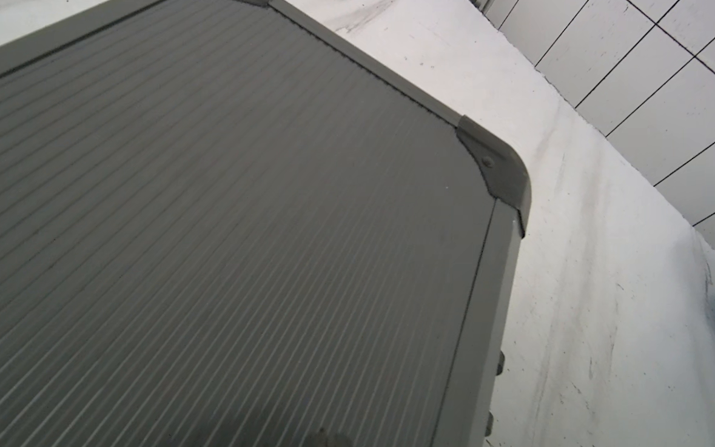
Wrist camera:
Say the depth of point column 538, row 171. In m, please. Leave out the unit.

0.397

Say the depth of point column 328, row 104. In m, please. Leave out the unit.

0.196

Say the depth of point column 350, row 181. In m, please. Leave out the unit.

0.172

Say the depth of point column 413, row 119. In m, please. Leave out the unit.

0.217

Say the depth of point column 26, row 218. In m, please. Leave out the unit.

0.106

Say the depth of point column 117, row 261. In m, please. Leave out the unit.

0.111

